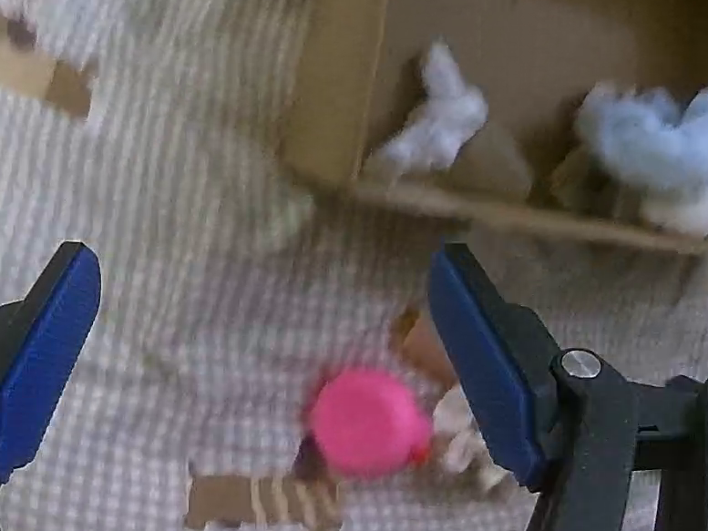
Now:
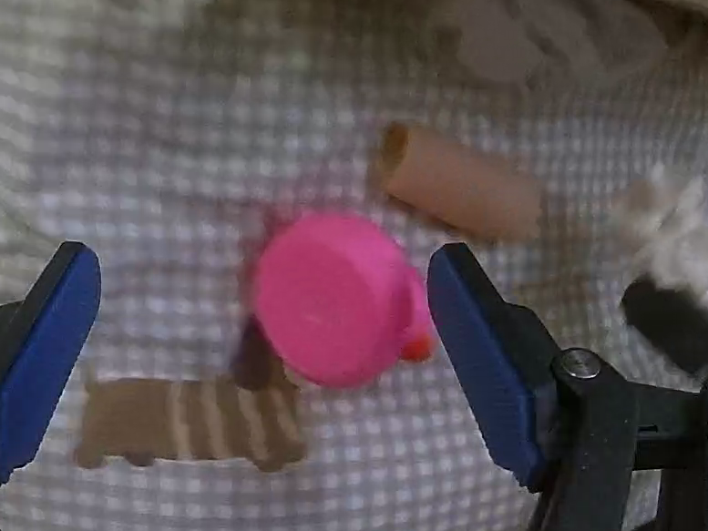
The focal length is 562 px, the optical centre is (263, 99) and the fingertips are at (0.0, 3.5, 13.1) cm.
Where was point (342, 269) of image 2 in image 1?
[372, 401]
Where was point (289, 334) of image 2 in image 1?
[333, 440]
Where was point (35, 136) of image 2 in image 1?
[179, 308]
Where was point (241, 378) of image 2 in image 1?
[299, 474]
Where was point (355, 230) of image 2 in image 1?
[381, 380]
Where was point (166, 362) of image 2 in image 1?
[249, 461]
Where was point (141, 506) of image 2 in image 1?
out of view
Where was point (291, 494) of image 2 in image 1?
out of view
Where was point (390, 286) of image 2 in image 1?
[403, 411]
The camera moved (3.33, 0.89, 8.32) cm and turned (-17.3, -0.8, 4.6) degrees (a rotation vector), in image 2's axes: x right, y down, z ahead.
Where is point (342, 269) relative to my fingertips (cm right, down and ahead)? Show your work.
Same point in image 1: (372, 401)
Lens distortion: too large to triangulate
Depth ≈ 13.1 cm
Right of the camera = (x - centre x) × depth / focal length = (342 - 263) × 13.1 / 562 = 1.8 cm
Down from the camera = (y - centre y) × depth / focal length = (269 - 99) × 13.1 / 562 = 4.0 cm
From the fingertips = (right, down, depth) - fingertips = (1.8, 4.0, 13.1) - (0.0, 3.5, 13.1) = (1.8, 0.5, 0.0) cm
Between the fingers? yes
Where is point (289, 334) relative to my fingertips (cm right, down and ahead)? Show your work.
Same point in image 1: (333, 440)
Lens distortion: too large to triangulate
Depth ≈ 13.5 cm
Right of the camera ≈ 0.7 cm
Down from the camera ≈ 6.0 cm
From the fingertips = (right, down, depth) - fingertips = (0.7, 6.0, 13.5) - (0.0, 3.5, 13.1) = (0.7, 2.5, 0.4) cm
Between the fingers? no
